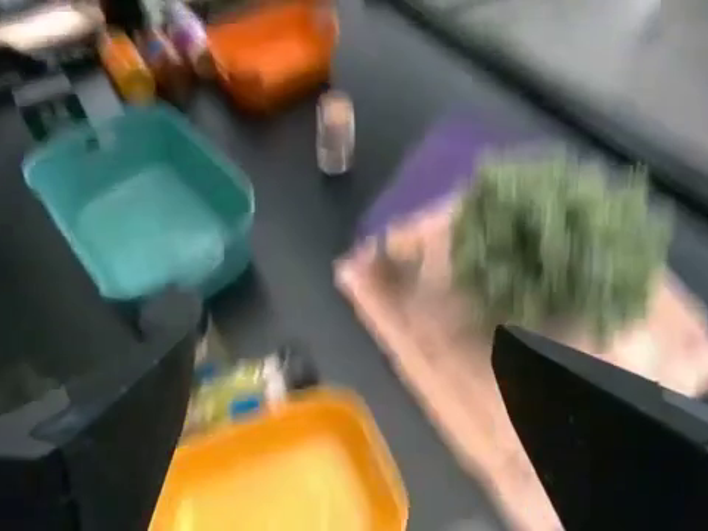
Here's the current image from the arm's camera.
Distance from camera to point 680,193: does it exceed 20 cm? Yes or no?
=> yes
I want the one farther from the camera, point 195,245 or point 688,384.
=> point 195,245
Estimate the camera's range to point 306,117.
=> 57.2 cm
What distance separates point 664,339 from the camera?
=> 42.0 cm
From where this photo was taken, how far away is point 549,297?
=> 33.6 cm
